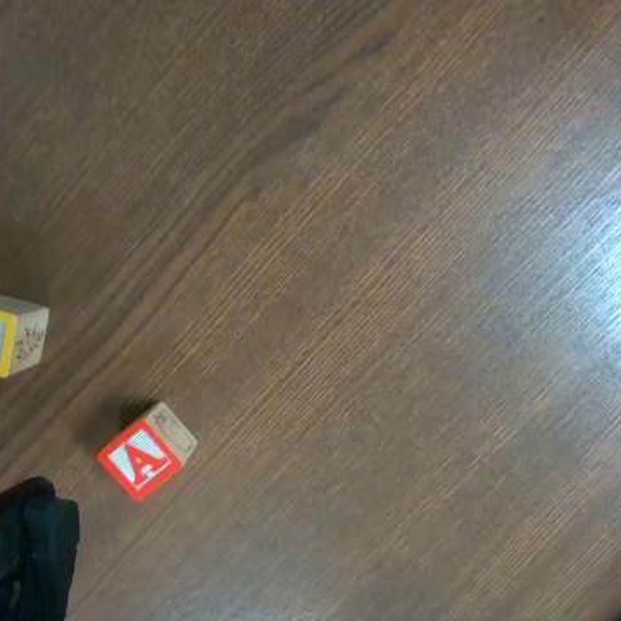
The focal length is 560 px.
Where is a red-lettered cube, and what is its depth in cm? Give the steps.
Pixel: (145, 456)
Edge pixels: (118, 479), (182, 424)
Size in the image = √((182 - 118)² + (479 - 424)²) = 84 px
Actual size ≈ 3.9 cm
Depth = focal length · actual size / size in the image = 560 · 3.9 / 84 = 26.0 cm
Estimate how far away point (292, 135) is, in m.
0.276
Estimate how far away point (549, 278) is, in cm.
28.8
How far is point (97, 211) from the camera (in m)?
0.278
